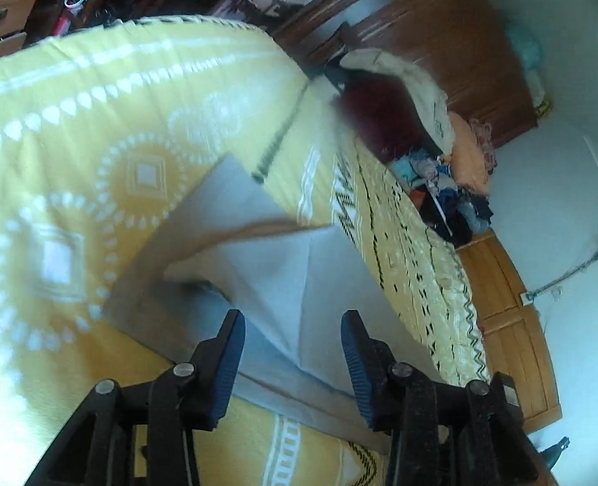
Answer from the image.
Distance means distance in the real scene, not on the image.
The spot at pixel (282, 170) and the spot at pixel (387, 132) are 154.4 cm apart.
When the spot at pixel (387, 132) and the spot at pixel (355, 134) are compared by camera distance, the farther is the spot at pixel (387, 132).
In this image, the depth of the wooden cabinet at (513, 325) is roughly 122.0 cm.
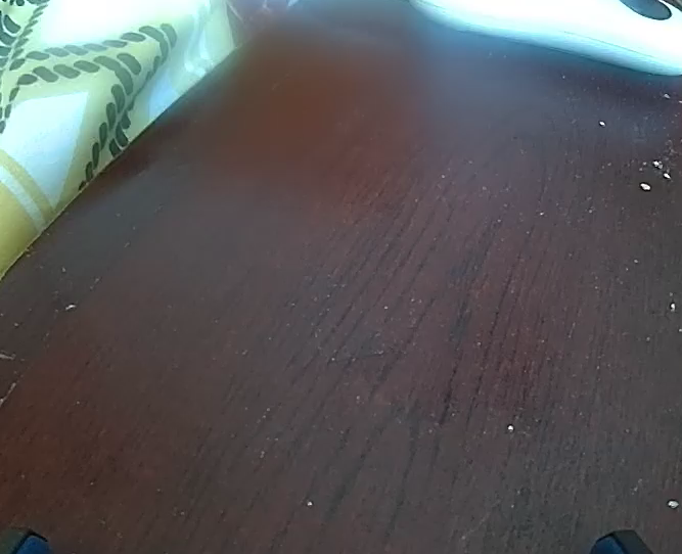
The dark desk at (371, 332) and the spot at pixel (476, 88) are 8.7 cm apart.
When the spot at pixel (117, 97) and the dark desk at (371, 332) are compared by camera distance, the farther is the spot at pixel (117, 97).
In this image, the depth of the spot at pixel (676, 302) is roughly 11.4 cm.
